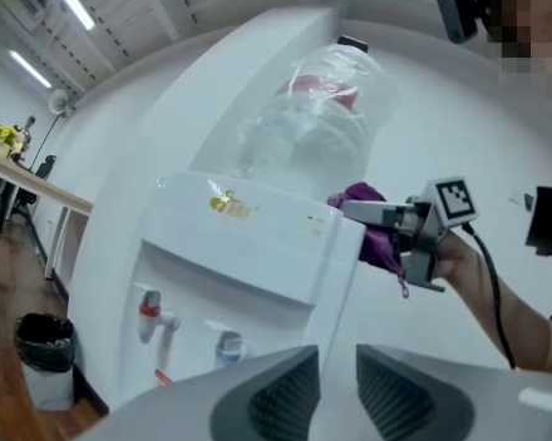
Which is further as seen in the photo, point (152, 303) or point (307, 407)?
point (152, 303)

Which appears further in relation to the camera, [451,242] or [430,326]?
[430,326]

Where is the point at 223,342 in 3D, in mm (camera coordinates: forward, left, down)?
(154, 53, 109)

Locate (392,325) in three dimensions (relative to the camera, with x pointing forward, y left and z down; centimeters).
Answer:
(43.8, -34.0, 31.2)

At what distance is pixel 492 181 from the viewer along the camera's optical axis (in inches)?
19.61

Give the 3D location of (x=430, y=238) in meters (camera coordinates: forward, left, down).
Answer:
(0.187, -0.193, 0.017)

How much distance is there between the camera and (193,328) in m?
0.215

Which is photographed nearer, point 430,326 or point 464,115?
point 430,326

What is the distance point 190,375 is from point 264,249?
19.5 centimetres

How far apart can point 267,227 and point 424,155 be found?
2.610ft

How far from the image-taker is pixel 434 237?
0.185m

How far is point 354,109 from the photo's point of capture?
1.001 ft

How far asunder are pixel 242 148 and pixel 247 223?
0.189 m

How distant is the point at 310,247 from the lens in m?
0.181

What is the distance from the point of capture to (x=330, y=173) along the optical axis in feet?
0.970

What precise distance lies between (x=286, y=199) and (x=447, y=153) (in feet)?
2.826

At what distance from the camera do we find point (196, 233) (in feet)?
0.714

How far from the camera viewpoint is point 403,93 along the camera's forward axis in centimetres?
80.4

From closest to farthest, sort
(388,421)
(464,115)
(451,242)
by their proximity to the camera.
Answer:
(388,421), (451,242), (464,115)

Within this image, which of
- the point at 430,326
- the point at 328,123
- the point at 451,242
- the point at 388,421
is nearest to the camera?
the point at 388,421

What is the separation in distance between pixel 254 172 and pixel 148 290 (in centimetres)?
21.6

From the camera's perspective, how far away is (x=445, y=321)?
0.383 m

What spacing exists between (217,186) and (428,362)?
0.251 m
